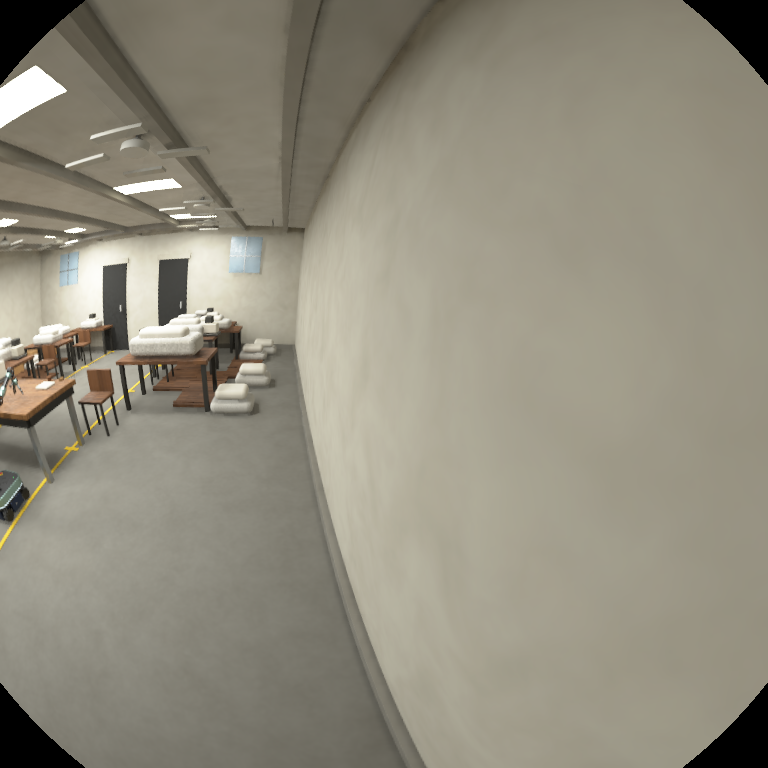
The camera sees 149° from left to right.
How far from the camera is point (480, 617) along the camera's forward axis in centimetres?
41.4

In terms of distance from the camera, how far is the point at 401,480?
2.586 ft

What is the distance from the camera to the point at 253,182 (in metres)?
2.803

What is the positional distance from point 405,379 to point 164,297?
24.291ft

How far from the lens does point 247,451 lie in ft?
9.177

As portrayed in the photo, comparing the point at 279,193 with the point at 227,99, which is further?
the point at 279,193

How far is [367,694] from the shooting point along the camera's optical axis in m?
0.868

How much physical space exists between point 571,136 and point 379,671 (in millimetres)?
1894

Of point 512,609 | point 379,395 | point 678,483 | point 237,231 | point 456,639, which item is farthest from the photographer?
point 237,231

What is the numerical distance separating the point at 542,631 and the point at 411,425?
0.550 meters

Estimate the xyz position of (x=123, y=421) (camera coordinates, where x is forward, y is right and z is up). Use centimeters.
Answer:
(272.3, -338.0, -48.7)

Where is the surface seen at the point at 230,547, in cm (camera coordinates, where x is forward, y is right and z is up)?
(164.7, -108.2, -115.2)

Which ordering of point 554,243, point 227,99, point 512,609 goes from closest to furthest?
point 554,243 → point 512,609 → point 227,99

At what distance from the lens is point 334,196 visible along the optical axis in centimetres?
206.4

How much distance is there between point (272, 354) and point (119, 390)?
3.459 metres

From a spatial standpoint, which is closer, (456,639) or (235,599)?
(456,639)

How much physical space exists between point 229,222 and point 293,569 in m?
6.580

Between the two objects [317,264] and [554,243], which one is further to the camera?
[317,264]

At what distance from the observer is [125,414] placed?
288.0 centimetres

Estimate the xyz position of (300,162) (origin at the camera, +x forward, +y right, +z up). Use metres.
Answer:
(2.287, -0.843, 2.237)

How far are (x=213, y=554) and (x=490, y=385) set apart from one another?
209.5cm

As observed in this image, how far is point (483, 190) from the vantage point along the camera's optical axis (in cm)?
43.0

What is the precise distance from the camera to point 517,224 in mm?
367
